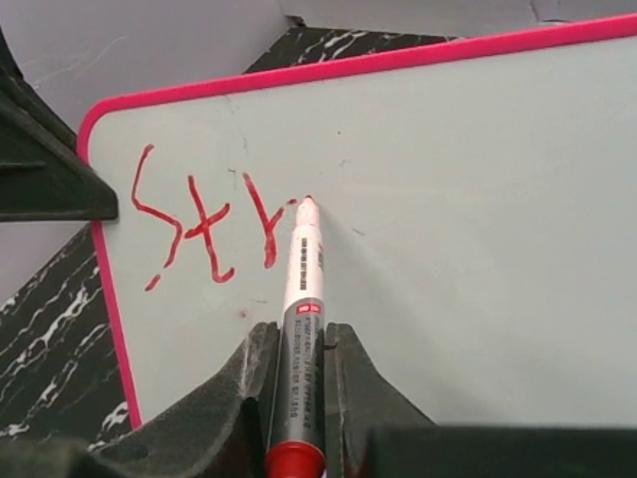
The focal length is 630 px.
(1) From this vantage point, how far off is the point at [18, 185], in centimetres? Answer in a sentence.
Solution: The distance between the lens and the point at [18, 185] is 27.1 cm.
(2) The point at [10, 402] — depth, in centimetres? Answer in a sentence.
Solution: The depth of the point at [10, 402] is 53.7 cm.
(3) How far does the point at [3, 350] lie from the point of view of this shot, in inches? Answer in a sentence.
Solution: The point at [3, 350] is at a depth of 23.3 in.
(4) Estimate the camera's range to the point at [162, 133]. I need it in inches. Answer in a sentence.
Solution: In camera coordinates, the point at [162, 133] has a depth of 10.2 in.
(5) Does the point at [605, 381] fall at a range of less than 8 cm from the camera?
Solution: No.
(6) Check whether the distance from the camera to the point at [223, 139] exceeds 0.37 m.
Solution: No.
